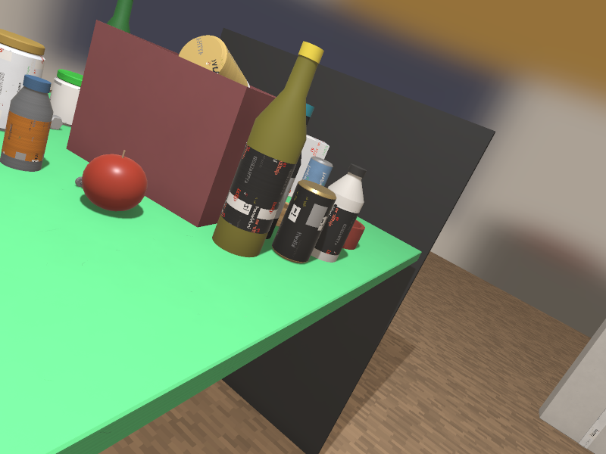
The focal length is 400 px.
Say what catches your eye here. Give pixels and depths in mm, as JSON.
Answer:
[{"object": "can", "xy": [303, 221], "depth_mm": 606}, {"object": "bottle", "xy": [267, 163], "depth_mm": 530}]

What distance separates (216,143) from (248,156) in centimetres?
6.7

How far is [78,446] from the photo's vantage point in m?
0.243

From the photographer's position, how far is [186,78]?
58.0 centimetres

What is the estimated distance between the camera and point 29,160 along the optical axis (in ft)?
1.781

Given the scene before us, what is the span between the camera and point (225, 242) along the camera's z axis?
568mm

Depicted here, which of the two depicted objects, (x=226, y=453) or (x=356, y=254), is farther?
(x=226, y=453)

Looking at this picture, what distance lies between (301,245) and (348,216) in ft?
0.350

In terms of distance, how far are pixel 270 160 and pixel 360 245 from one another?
407 mm

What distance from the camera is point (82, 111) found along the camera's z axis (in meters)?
0.667

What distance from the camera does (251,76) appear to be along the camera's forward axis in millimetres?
1343

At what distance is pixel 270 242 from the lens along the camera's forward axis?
2.202 ft

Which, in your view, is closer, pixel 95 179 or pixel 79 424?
pixel 79 424

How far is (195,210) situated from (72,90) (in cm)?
42.7

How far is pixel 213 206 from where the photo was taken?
61.8 centimetres

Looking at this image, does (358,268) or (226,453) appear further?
(226,453)

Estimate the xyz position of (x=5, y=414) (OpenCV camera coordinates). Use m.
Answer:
(-0.177, 0.112, 0.236)

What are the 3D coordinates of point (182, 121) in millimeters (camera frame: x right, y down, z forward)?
(-179, -158, 592)
